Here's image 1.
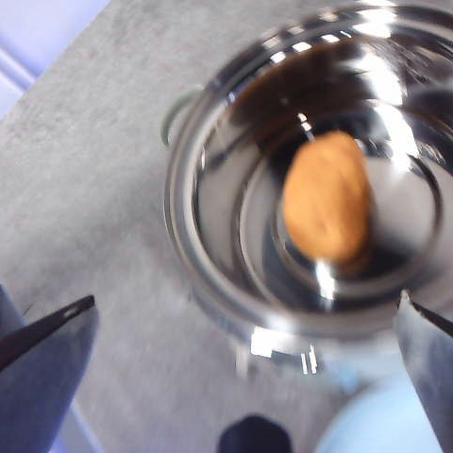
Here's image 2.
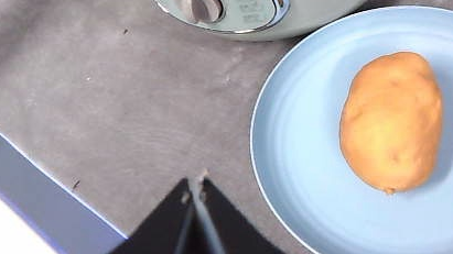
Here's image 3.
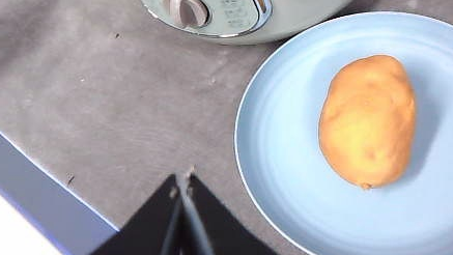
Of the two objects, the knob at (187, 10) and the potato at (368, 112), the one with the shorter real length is the knob.
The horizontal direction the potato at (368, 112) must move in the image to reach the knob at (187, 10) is left.
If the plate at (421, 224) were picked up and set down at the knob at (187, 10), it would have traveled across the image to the left.
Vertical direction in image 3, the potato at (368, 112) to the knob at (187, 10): up.
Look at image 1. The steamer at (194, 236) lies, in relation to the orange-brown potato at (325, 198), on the left side of it in the image.
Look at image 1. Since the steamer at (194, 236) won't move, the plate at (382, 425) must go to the left in the image to meet it.
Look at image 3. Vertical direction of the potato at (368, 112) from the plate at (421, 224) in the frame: up
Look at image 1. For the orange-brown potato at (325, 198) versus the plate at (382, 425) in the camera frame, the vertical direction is up.
